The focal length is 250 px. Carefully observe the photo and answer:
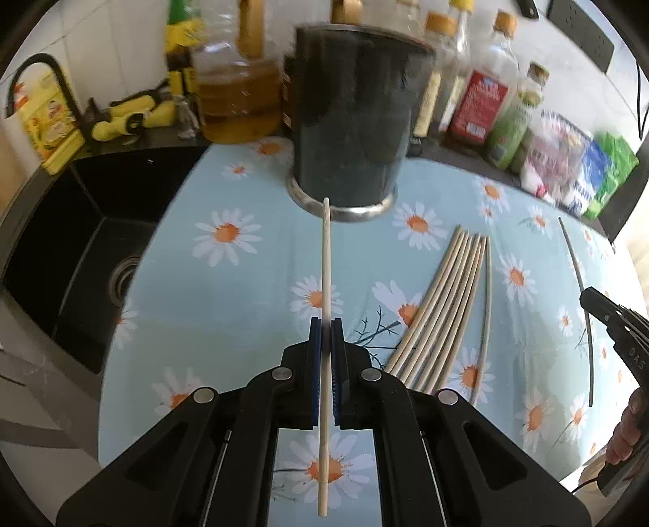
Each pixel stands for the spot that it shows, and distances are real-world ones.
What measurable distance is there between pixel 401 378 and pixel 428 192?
206mm

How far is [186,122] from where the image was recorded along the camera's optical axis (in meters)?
0.277

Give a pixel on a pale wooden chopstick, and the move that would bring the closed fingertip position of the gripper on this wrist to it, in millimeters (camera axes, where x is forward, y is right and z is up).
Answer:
[325, 264], offset (17, 2, 35)

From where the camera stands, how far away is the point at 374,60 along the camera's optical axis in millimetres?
108

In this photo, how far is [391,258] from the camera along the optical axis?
0.704 ft

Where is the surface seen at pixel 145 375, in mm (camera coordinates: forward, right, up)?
(143, -138, -87)

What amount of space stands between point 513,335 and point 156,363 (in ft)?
1.030

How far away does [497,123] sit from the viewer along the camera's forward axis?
278 millimetres

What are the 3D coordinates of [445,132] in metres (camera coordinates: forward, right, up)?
(0.304, 0.182, 0.196)

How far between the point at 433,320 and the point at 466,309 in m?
0.038

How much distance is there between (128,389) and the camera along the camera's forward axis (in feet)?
0.441

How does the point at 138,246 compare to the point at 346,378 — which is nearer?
the point at 346,378

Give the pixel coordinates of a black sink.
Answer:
(81,243)

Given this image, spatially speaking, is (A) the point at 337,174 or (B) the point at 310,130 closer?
(B) the point at 310,130

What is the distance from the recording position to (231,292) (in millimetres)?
187

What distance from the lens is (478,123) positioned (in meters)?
0.270

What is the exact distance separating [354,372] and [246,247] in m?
0.157

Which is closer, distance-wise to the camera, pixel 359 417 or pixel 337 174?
pixel 359 417

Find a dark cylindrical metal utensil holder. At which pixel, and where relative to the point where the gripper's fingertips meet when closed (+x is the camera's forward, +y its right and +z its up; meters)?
[349,122], offset (0.021, 0.018, 0.132)

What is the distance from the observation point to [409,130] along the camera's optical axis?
166mm
